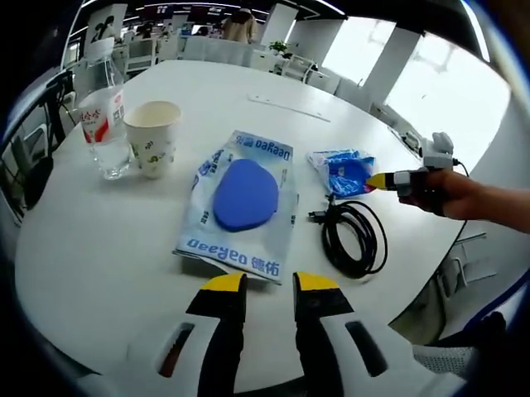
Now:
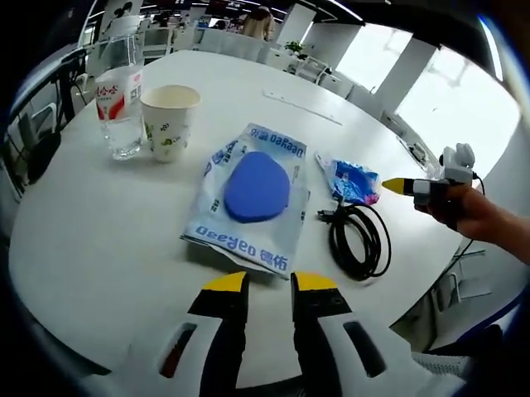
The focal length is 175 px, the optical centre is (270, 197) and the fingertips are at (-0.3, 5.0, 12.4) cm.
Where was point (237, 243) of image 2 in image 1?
[228, 253]
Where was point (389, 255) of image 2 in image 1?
[386, 249]
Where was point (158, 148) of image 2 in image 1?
[145, 165]
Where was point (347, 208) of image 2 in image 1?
[338, 206]
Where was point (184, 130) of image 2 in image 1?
[167, 146]
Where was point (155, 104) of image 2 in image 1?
[137, 124]
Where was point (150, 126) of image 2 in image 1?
[135, 146]
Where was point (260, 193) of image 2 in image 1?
[248, 200]
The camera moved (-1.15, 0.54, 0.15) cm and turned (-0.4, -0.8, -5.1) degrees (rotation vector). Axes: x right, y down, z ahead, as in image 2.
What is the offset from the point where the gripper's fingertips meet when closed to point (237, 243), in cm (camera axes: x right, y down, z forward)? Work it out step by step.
Same point in image 1: (228, 253)
Lens distortion: too large to triangulate
Estimated depth ≈ 14.5 cm
Right of the camera ≈ -2.8 cm
Down from the camera ≈ 4.0 cm
From the fingertips = (right, down, depth) - fingertips = (-2.8, 4.0, 14.5) - (-0.3, 5.0, 12.4) = (-2.5, -1.0, 2.1) cm
Is that point where the fingertips would close? no
